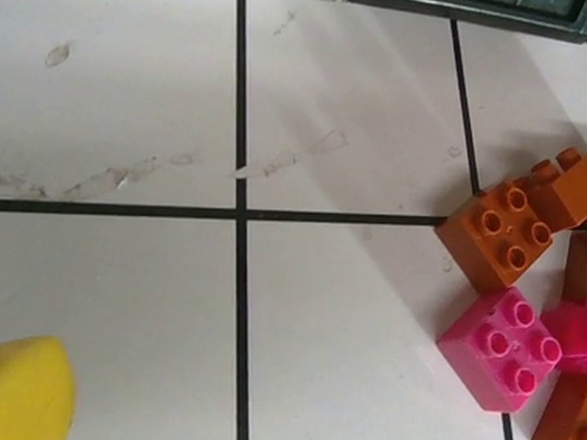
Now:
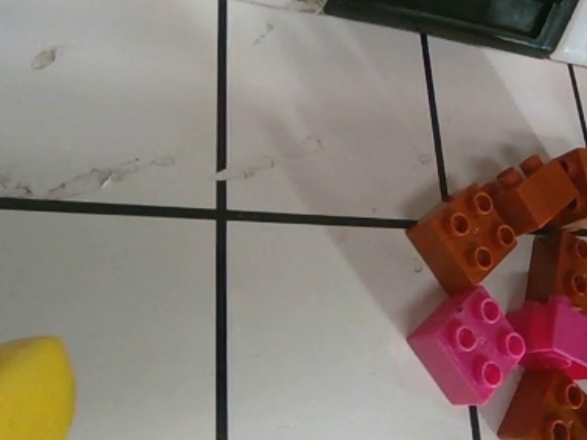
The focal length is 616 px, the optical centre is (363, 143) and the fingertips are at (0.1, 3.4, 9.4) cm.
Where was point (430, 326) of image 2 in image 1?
[460, 329]
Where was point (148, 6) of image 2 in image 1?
out of view
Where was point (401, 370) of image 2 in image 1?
[430, 375]
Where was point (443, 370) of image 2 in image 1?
[474, 375]
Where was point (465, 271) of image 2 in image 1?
[497, 271]
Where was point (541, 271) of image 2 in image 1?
[578, 270]
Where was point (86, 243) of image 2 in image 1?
[102, 245]
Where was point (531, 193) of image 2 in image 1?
[568, 189]
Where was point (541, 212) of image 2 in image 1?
[578, 208]
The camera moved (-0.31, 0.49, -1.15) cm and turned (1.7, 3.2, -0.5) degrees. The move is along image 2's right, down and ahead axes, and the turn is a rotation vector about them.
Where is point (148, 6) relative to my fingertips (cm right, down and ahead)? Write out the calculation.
Match in image 1: out of view, so can't triangulate
Estimated depth ≈ 23.6 cm
Right of the camera = (x - centre x) × depth / focal length = (148 - 363) × 23.6 / 616 = -8.2 cm
Down from the camera = (y - centre y) × depth / focal length = (6 - 143) × 23.6 / 616 = -5.2 cm
From the fingertips = (right, down, depth) - fingertips = (-8.2, -5.2, 23.6) - (0.1, 3.4, 9.4) = (-8.3, -8.6, 14.2) cm
Between the fingers? no
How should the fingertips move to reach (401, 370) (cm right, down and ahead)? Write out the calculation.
Match in image 1: (430, 375)
Lens distortion: small
Without the rotation = (430, 375) rotated by (-1.7, -3.2, 0.5) degrees = (394, 395)
Disparity in y = 395 - 370 = 25 px
Pixels from centre = 395 - 143 = 252 px
Depth = (focal length × move down - pixels from centre × move ahead) / disparity = (616 × 0.49 - 252 × (-1.15)) / 25 = (301.84 - (-289.8)) / 25 = 591.64 / 25 = 23.7 cm
Right of the camera = (x - centre x) × depth / focal length = (401 - 363) × 23.7 / 616 = 1.5 cm
Down from the camera = (y - centre y) × depth / focal length = (370 - 143) × 23.7 / 616 = 8.7 cm
From the fingertips = (right, down, depth) - fingertips = (1.5, 8.7, 23.7) - (0.1, 3.4, 9.4) = (1.4, 5.3, 14.3) cm
Between the fingers? no
